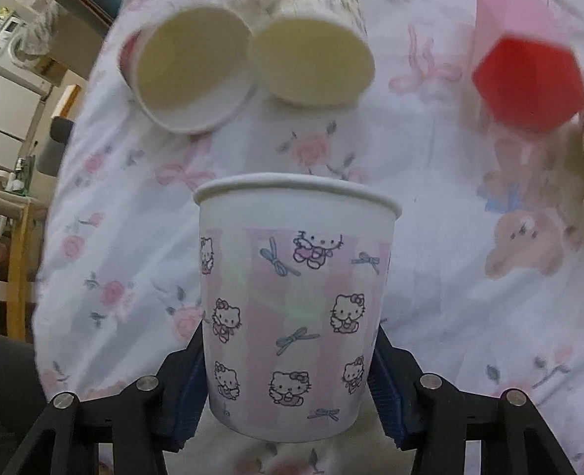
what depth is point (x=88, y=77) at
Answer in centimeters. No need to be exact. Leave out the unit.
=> 72
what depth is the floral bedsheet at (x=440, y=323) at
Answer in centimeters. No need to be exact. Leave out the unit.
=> 12
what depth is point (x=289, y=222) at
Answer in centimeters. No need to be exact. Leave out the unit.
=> 7
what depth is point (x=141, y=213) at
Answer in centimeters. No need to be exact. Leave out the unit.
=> 19
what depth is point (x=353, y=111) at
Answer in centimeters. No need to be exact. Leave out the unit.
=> 17
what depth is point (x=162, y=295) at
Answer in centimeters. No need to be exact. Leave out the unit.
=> 17
